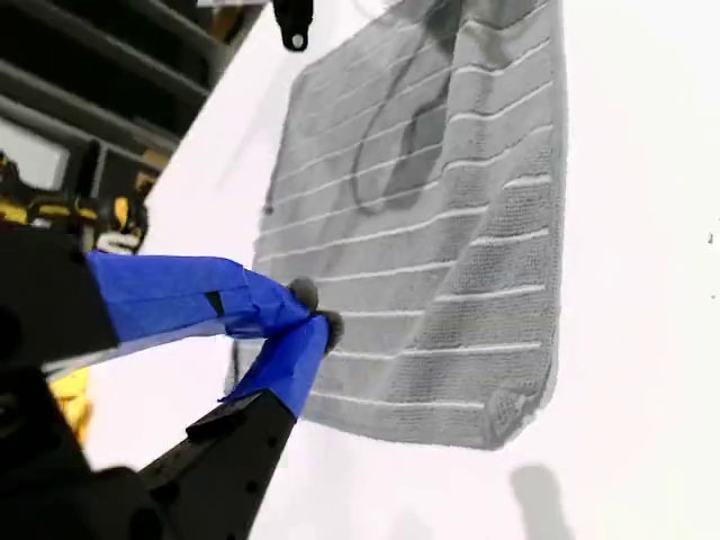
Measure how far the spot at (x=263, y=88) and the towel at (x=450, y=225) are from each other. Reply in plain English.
distance from the spot at (x=263, y=88) to the towel at (x=450, y=225) is roughly 30.1 cm
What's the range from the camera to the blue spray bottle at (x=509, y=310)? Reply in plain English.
I can't answer that: there isn't a blue spray bottle in the photo.
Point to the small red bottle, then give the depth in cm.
This photo doesn't show any small red bottle.
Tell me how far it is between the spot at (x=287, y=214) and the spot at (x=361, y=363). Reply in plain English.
The straight-line distance between the spot at (x=287, y=214) and the spot at (x=361, y=363) is 15.5 cm.
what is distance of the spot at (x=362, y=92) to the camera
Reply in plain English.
Judging by eye, the spot at (x=362, y=92) is 35.6 cm from the camera.
